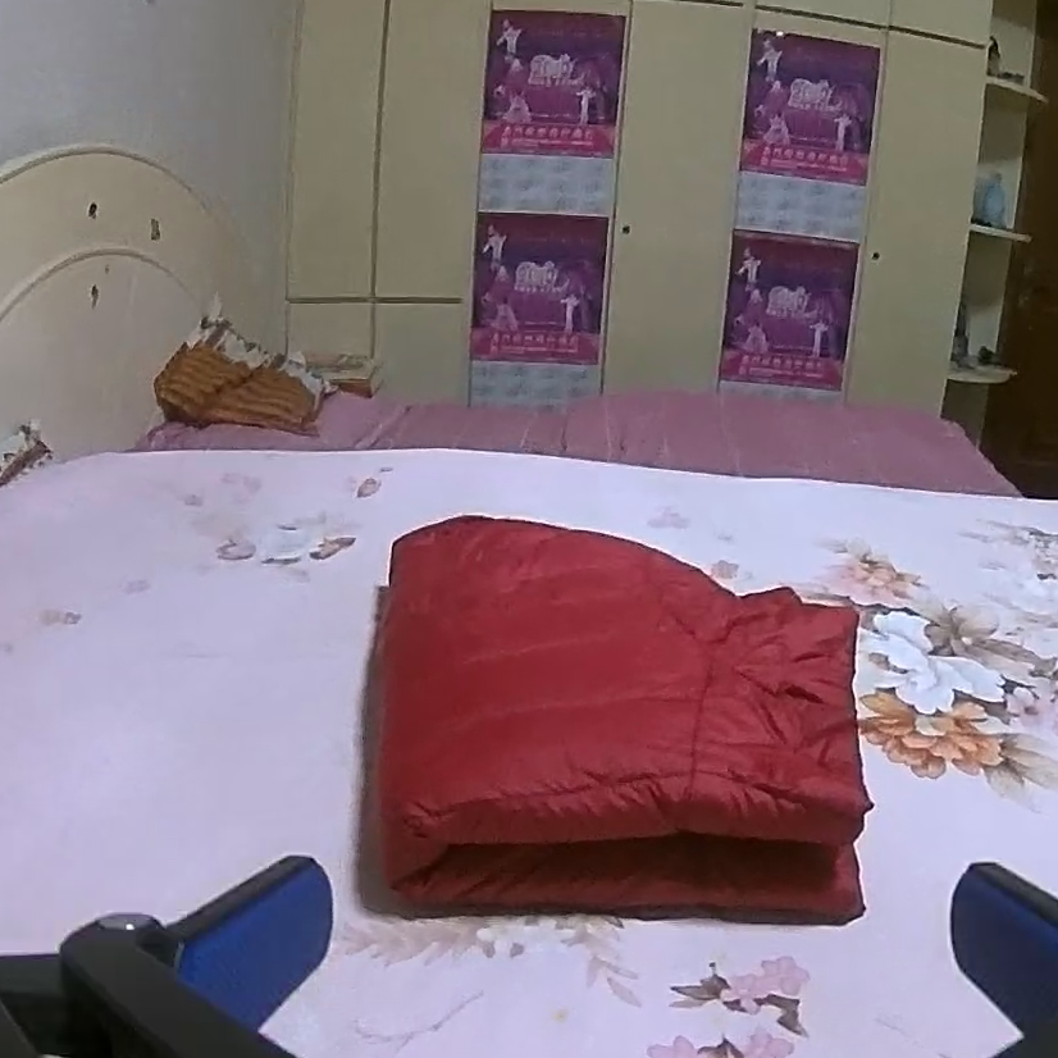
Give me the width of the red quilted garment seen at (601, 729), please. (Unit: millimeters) 229 millimeters
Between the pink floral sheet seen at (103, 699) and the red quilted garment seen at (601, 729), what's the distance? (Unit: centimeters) 30.9 centimeters
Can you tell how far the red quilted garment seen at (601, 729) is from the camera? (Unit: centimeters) 40.9 centimeters
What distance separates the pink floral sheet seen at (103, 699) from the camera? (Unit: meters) 0.487 meters
